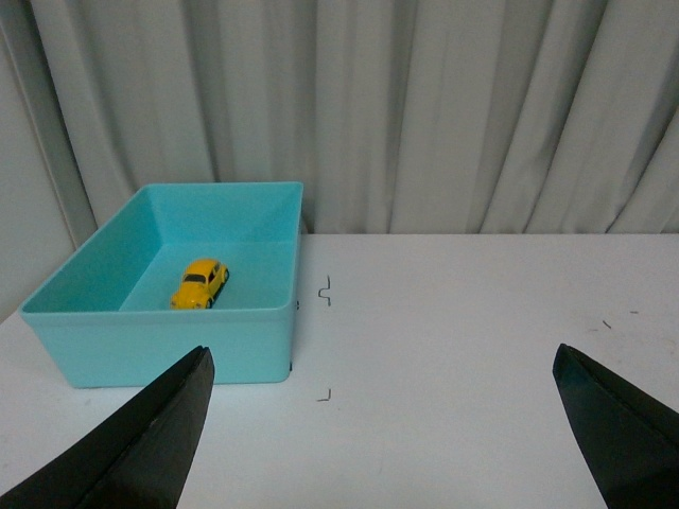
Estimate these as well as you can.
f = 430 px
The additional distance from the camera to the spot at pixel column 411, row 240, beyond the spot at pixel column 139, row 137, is 4.1 inches.
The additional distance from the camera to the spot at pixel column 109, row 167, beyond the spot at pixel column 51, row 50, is 3.2 inches.
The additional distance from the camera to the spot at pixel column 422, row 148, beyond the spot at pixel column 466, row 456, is 8.8 inches.
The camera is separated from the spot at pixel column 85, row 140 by 22.0 inches.
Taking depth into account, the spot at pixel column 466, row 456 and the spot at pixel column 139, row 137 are 21.7 inches apart.
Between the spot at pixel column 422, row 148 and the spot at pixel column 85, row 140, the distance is 17.9 inches.
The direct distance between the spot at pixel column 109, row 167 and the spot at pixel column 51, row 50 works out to 5.8 inches.
